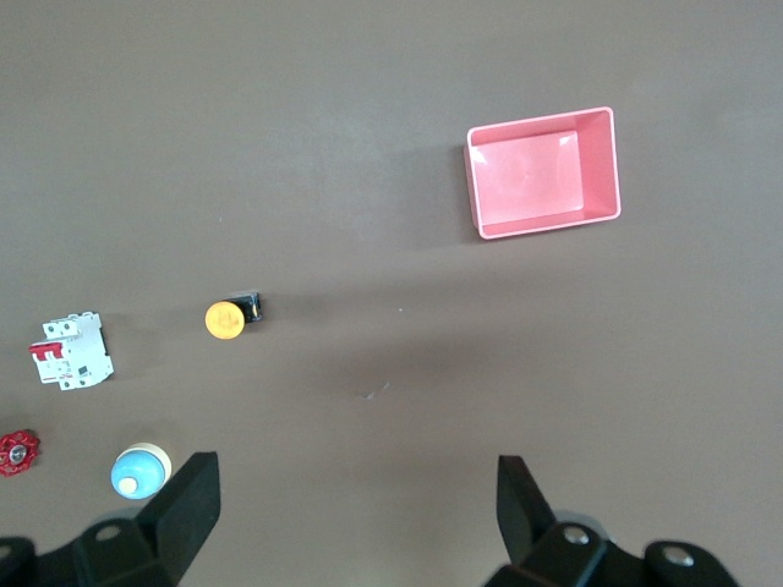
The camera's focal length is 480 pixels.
I want to know the distance between the gripper fingertips and the yellow cap.
approximately 35.1 cm
